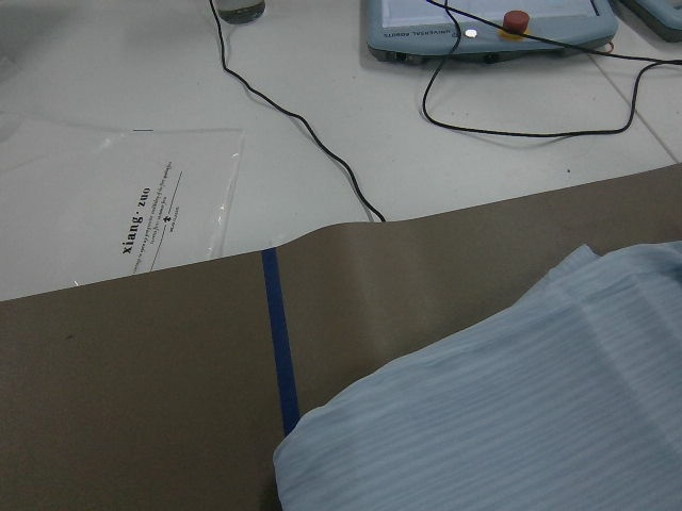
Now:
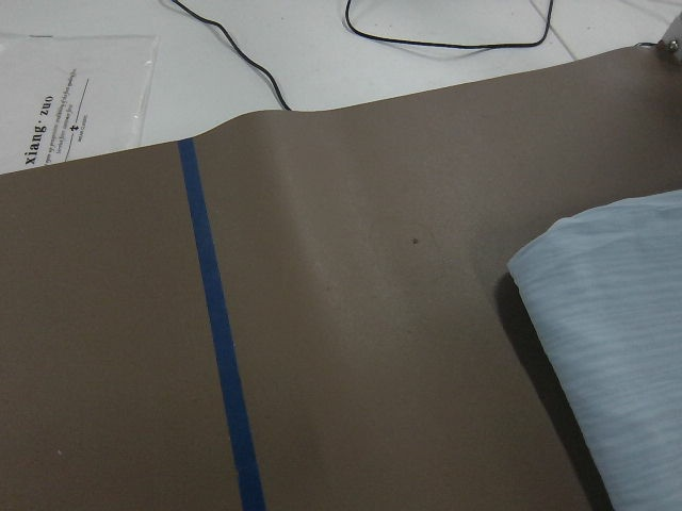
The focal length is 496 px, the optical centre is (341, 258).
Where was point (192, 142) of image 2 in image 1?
[274, 252]
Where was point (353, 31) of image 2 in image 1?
[429, 121]
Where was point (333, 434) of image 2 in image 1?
out of view
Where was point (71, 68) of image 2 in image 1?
[167, 161]
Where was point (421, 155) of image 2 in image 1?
[500, 270]
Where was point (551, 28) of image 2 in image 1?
[636, 113]
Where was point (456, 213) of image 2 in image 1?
[538, 335]
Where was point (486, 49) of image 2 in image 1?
[567, 137]
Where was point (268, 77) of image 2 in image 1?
[346, 168]
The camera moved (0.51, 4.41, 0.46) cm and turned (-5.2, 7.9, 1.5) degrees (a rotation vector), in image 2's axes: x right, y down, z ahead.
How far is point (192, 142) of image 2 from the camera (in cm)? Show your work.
Same point in image 1: (274, 252)
Lens distortion: small
With the camera's turn undone = (274, 252) rotated by (5.2, -7.9, -1.5) degrees = (201, 209)
Parallax in y = 209 − 142 = 67 px
Pixels from centre = 209 − 258 = -49 px
Depth = (focal length × move down − pixels from centre × move ahead) ÷ parallax = (496 × 4.41 − (-49) × 0.46) ÷ 67 = (2187.36 − (-22.54)) ÷ 67 = 2209.9 ÷ 67 = 33.0 cm
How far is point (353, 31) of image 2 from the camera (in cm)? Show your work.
Same point in image 1: (429, 121)
Lens distortion: small
With the camera's turn undone = (429, 121) rotated by (5.2, -7.9, -1.5) degrees = (357, 72)
Parallax in y = 72 − 31 = 41 px
Pixels from centre = 72 − 258 = -186 px
Depth = (focal length × move down − pixels from centre × move ahead) ÷ parallax = (496 × 4.41 − (-186) × 0.46) ÷ 41 = (2187.36 − (-85.56)) ÷ 41 = 2272.92 ÷ 41 = 55.4 cm
